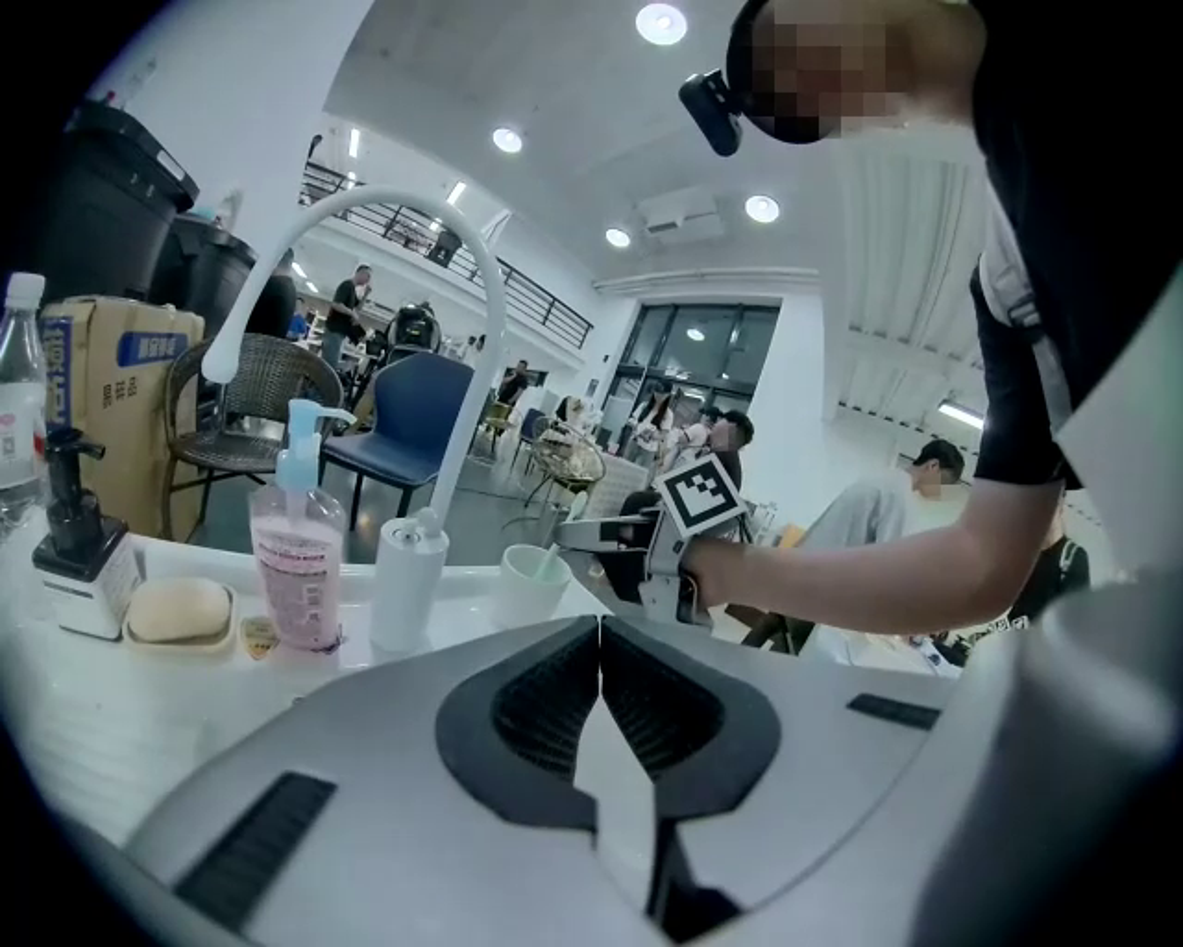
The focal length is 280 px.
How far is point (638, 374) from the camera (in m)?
5.919
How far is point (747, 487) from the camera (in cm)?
392.7
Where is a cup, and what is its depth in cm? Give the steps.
Pixel: (527, 596)
Edges: (498, 582), (561, 597)
Apparent size = √((561 - 498)² + (597 - 582)²) = 65 px
Actual size ≈ 6.9 cm
Distance = focal length · actual size / apparent size = 280 · 6.9 / 65 = 29.7 cm
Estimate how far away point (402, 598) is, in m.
0.185
